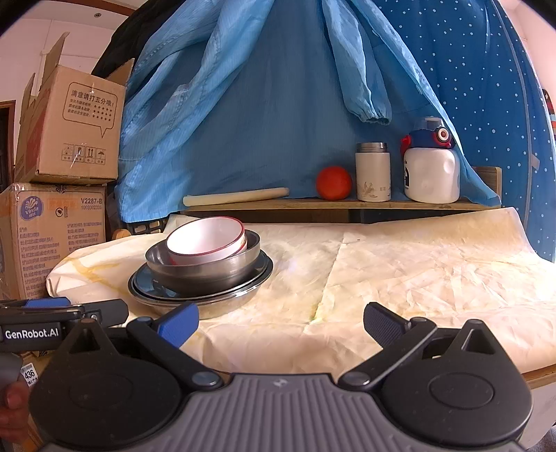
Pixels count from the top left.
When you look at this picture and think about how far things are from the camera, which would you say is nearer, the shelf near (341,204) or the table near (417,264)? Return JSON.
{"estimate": "table"}
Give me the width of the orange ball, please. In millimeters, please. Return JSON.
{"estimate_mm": 72}
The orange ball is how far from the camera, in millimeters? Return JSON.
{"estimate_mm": 481}
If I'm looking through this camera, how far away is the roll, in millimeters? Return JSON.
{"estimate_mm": 553}
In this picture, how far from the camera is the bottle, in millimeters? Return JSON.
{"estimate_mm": 386}
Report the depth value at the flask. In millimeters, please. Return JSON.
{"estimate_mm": 440}
